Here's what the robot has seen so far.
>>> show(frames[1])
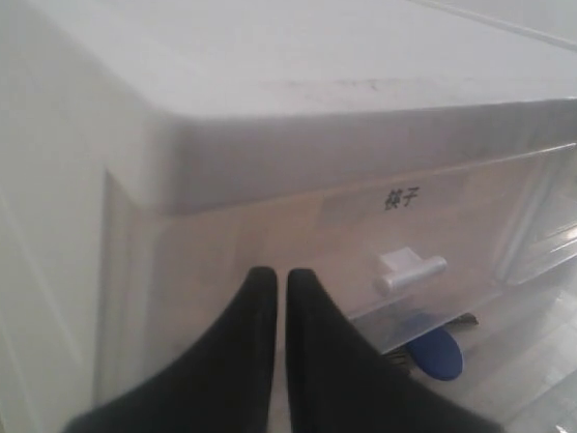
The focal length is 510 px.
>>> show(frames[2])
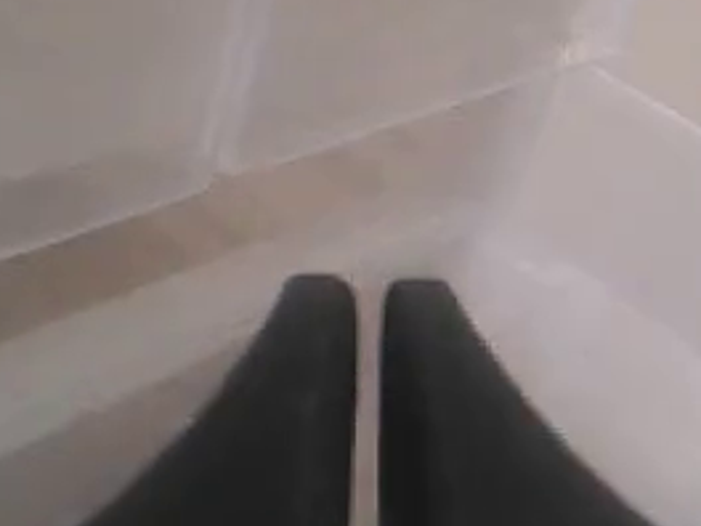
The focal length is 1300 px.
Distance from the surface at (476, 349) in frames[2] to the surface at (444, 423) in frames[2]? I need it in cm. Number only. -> 1.3
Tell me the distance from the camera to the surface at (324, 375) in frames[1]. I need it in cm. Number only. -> 7.3
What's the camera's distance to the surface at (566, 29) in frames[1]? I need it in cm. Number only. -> 80.0
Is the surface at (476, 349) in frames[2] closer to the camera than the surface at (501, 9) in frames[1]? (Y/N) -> Y.
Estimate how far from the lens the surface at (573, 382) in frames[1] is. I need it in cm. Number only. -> 38.4
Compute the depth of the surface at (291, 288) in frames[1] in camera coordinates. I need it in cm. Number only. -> 10.4
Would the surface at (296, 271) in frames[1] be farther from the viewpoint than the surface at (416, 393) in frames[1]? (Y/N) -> Y.
